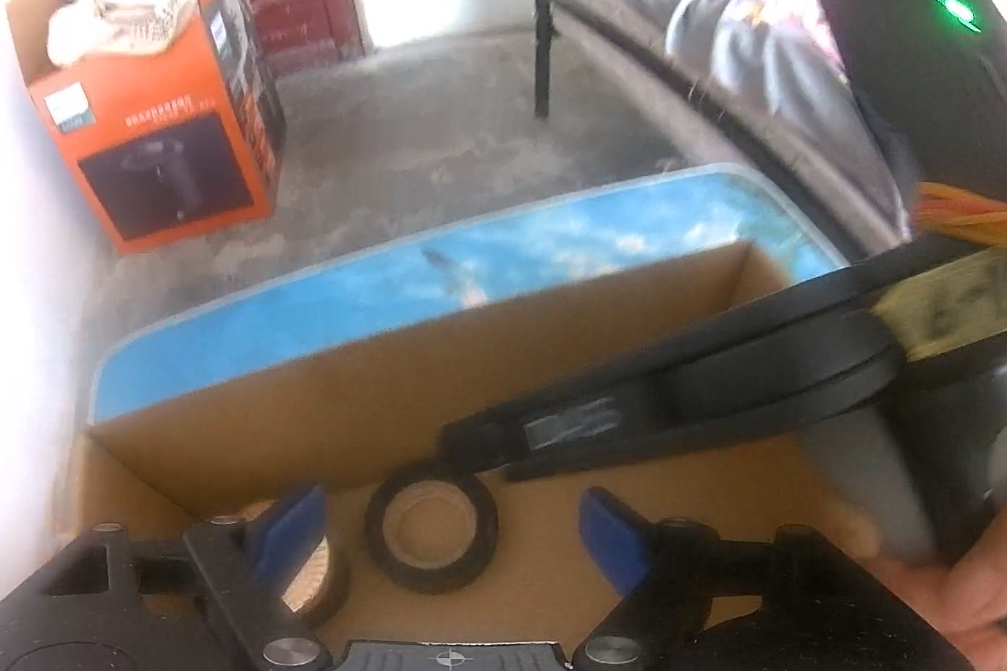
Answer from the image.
Does the black tape roll at pixel x=436, y=551 fit in 13 cm of space side to side? Return a boolean. Answer: true
Which lies at the greater depth: the cardboard box at pixel x=171, y=142 or the black tape roll at pixel x=436, y=551? Answer: the cardboard box
Q: distance between the black tape roll at pixel x=436, y=551 and the cardboard box at pixel x=171, y=142? Answer: about 105.0 cm
